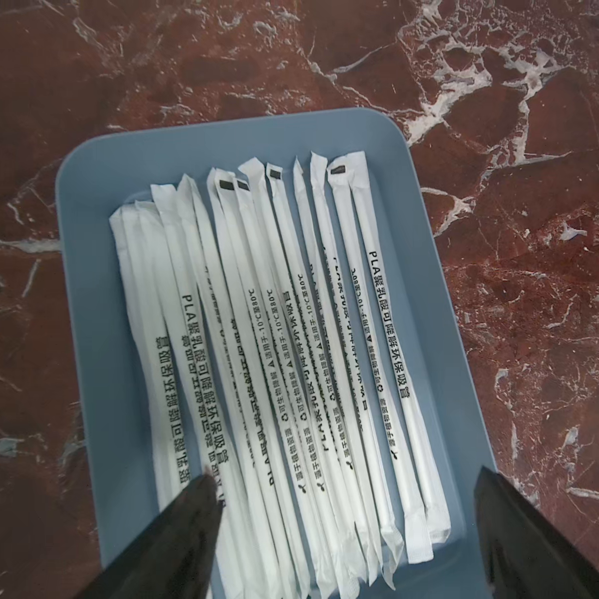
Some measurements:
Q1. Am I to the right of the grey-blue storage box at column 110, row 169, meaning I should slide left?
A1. yes

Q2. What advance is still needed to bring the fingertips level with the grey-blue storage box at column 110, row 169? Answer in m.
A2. around 0.127m

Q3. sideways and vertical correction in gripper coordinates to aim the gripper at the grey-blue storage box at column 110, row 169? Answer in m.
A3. 0.126m left, then 0.064m up

